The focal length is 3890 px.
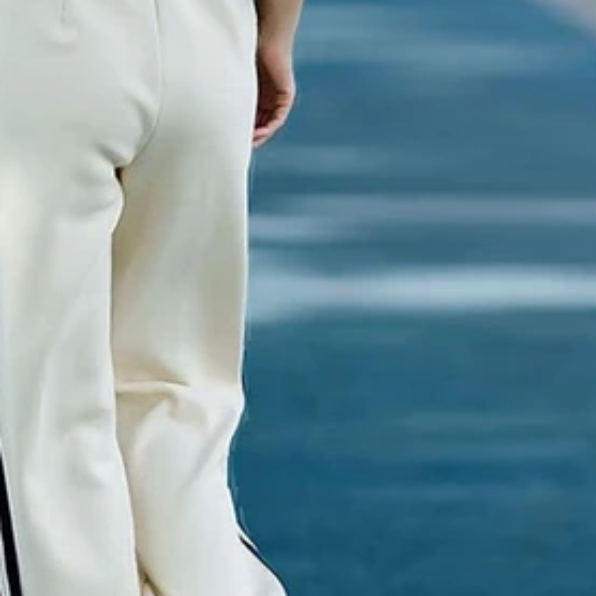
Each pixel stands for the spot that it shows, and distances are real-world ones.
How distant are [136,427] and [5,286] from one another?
0.24 meters

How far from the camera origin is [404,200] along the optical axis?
10217 millimetres

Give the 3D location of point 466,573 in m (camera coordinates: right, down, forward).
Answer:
(0.27, 0.44, 6.27)

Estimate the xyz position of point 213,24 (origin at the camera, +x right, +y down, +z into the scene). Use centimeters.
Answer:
(-9, -29, 417)

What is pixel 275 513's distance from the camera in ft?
21.9

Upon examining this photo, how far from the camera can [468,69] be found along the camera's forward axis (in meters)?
13.0

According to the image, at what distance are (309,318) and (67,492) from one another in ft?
14.5

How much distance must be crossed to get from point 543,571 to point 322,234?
347 cm

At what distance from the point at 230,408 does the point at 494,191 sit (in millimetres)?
6082

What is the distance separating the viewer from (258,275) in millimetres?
9092

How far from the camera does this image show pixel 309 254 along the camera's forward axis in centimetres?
941

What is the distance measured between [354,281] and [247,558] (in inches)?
186

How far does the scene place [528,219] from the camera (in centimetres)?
988

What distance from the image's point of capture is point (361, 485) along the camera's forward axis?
691 cm

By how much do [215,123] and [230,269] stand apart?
0.18 m

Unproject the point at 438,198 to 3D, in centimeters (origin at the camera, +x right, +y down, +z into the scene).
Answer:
(37, -26, 1025)

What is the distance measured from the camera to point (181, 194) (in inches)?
166

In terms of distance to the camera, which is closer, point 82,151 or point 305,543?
point 82,151

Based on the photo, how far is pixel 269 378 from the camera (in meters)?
7.89
